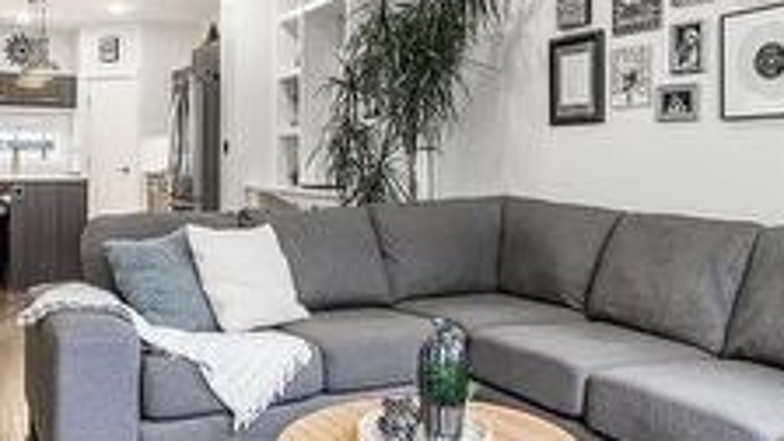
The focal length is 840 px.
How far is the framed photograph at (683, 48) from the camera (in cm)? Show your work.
Edge pixels: (686, 22), (686, 76)
Real size ~ 21.8 cm
Apparent size = 76 - 22 = 54 px
Distance = focal length * real size / apparent size = 840 * 21.8 / 54 = 339.1 cm
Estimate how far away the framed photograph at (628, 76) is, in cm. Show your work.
Edge pixels: (631, 43), (631, 109)
Real size ~ 28.4 cm
Apparent size = 109 - 43 = 66 px
Distance = focal length * real size / apparent size = 840 * 28.4 / 66 = 361.5 cm
